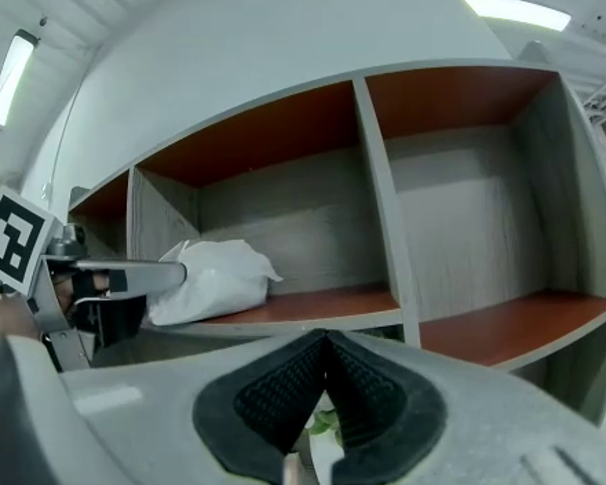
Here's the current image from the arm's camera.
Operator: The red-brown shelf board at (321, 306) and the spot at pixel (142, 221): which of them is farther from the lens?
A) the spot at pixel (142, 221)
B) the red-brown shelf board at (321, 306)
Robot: A) the spot at pixel (142, 221)
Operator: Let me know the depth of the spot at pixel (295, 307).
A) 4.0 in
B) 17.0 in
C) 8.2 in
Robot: C) 8.2 in
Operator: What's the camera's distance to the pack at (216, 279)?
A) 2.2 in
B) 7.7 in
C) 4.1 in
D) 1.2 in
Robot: B) 7.7 in
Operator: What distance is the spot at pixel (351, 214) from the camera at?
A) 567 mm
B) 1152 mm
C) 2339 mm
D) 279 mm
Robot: D) 279 mm
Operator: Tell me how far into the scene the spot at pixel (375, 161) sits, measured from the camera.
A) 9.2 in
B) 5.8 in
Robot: B) 5.8 in
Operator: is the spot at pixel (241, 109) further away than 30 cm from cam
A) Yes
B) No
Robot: B) No
